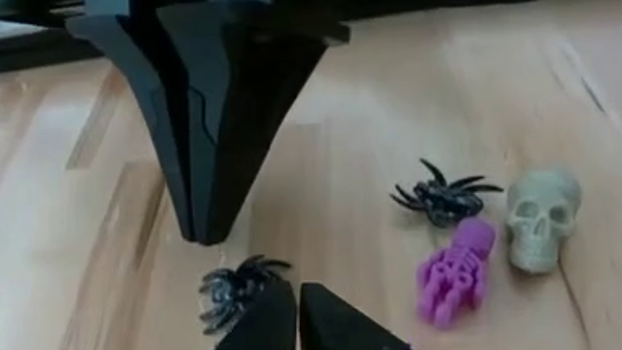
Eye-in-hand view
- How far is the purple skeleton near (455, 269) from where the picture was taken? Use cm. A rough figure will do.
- The distance from the camera to the purple skeleton near (455, 269) is 15cm.
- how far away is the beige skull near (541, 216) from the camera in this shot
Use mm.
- In camera coordinates, the beige skull near (541, 216) has a depth of 146mm.
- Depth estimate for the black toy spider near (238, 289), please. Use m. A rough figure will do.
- Along the camera's viewing axis, the black toy spider near (238, 289) is 0.16m out.
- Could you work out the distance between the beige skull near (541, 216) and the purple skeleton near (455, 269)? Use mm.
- distance from the beige skull near (541, 216) to the purple skeleton near (455, 269) is roughly 28mm
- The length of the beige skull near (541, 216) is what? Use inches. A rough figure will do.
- In real life, the beige skull near (541, 216) is about 1in long.
